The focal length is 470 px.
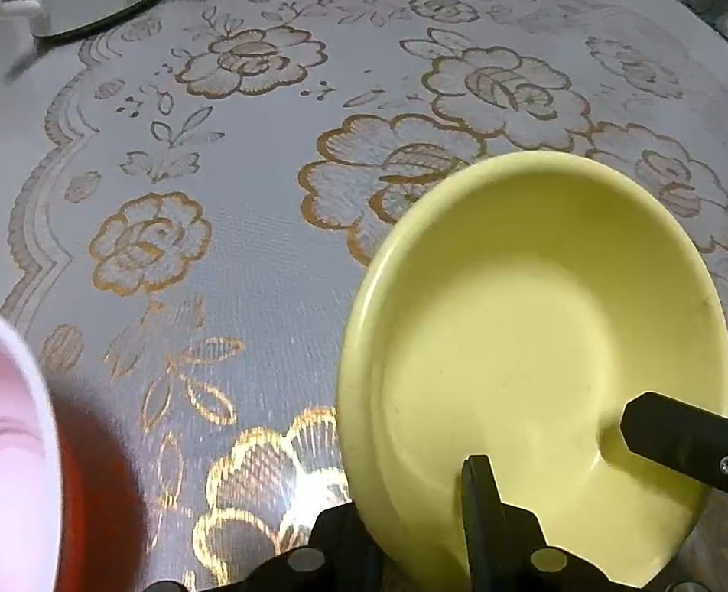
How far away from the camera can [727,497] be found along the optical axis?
0.137 metres

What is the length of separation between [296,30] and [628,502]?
1.050 feet

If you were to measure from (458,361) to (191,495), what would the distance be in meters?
0.094

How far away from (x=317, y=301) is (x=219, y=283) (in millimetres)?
40

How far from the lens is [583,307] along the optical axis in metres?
0.134

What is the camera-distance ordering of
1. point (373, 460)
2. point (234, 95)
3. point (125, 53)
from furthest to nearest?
1. point (125, 53)
2. point (234, 95)
3. point (373, 460)

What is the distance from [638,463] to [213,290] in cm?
15.9

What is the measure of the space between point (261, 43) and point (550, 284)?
0.807 feet

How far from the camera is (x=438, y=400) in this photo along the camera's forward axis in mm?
124

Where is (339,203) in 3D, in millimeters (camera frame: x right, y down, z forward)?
(-11, -40, 199)

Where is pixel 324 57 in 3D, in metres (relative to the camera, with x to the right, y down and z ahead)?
(-0.028, -0.147, 0.263)

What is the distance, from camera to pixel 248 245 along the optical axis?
0.185 metres

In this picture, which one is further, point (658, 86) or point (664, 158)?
point (658, 86)

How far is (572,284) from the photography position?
0.436ft

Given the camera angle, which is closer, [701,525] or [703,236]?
[701,525]

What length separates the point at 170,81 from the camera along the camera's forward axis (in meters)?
0.247

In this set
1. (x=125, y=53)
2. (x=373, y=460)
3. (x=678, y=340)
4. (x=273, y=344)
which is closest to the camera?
(x=373, y=460)

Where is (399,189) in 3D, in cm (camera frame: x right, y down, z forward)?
(1.5, -4.8, 20.6)

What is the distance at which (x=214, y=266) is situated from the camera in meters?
0.179

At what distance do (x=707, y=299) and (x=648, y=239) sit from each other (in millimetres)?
25

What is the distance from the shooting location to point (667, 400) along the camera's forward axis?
11.0cm

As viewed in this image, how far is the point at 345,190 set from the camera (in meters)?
0.204

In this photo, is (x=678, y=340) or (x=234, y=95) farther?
(x=234, y=95)
